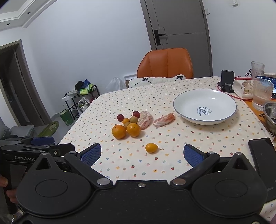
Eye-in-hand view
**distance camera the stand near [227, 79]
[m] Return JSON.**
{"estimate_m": 0.464}

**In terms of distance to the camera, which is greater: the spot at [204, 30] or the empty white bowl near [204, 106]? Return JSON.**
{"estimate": "spot at [204, 30]"}

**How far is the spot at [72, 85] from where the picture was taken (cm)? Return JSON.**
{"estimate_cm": 205.7}

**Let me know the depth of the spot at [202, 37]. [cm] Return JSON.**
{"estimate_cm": 145.4}

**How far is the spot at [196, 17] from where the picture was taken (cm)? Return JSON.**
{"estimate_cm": 130.8}

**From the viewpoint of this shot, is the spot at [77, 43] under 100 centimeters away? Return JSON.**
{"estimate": false}

